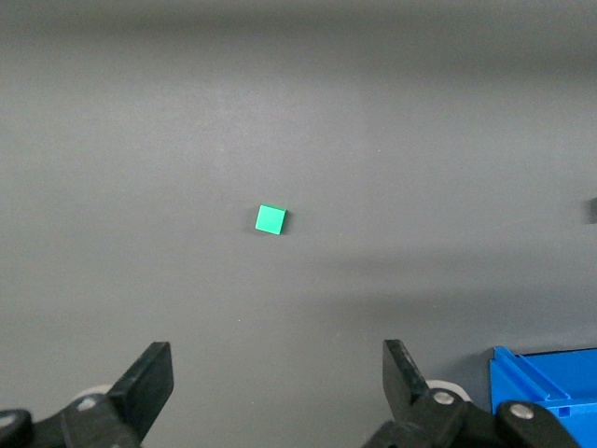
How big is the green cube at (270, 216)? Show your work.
True span ≈ 3.8 cm
Endpoints: (267, 232), (273, 206)
Apparent span = sqrt((273 - 267)^2 + (232 - 206)^2) = 27 px
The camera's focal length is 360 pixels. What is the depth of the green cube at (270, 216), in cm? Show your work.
Distance = focal length * true span / apparent span = 360 * 3.8 / 27 = 50.7 cm
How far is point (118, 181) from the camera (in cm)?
55.1
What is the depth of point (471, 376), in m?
0.577
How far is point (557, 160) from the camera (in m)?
0.534
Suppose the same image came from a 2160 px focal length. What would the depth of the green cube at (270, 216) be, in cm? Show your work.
Distance = focal length * true span / apparent span = 2160 * 3.8 / 27 = 304.0 cm
